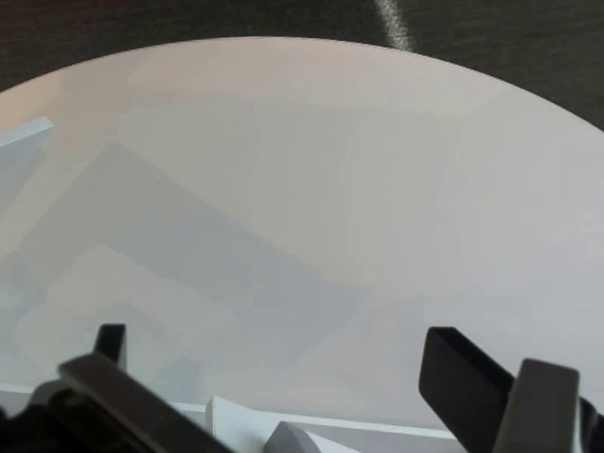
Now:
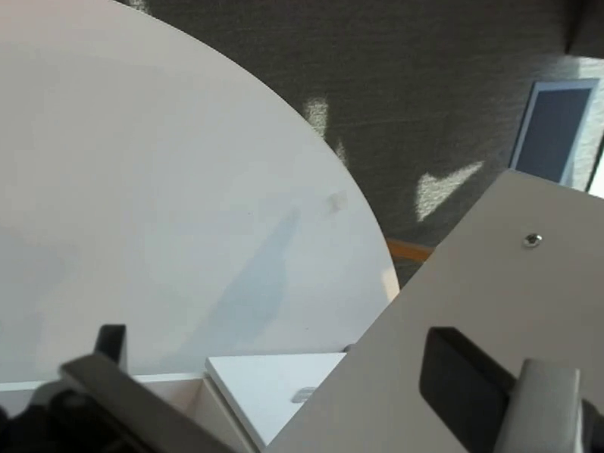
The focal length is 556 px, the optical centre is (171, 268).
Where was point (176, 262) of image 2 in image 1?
[469, 316]
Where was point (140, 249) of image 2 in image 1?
[430, 299]
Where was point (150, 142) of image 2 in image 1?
[451, 189]
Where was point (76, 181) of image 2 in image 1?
[370, 227]
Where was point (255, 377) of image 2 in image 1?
hidden
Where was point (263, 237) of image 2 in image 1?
[579, 297]
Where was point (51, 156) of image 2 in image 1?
[348, 203]
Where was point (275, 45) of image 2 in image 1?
[571, 93]
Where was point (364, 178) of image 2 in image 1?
out of view
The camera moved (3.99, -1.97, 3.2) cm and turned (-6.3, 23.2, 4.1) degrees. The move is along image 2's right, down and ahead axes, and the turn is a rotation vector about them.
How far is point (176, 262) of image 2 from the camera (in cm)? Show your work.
In image 1: (469, 316)
Lens distortion: small
Without the rotation = (469, 316) rotated by (6.3, -23.2, -4.1) degrees = (220, 241)
Disparity in x = 220 − 176 = 44 px
Pixels from centre = 220 − 171 = 49 px
Depth = (focal length × move right − pixels from centre × move ahead) ÷ disparity = (556 × 3.99 − 49 × 3.2) ÷ 44 = (2218.44 − 156.8) ÷ 44 = 2061.64 ÷ 44 = 46.9 cm
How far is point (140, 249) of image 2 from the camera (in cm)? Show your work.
In image 1: (430, 299)
Lens distortion: small
Without the rotation = (430, 299) rotated by (6.3, -23.2, -4.1) degrees = (188, 228)
Disparity in x = 188 − 140 = 48 px
Pixels from centre = 188 − 171 = 17 px
Depth = (focal length × move right − pixels from centre × move ahead) ÷ disparity = (556 × 3.99 − 17 × 3.2) ÷ 48 = (2218.44 − 54.4) ÷ 48 = 2164.04 ÷ 48 = 45.1 cm
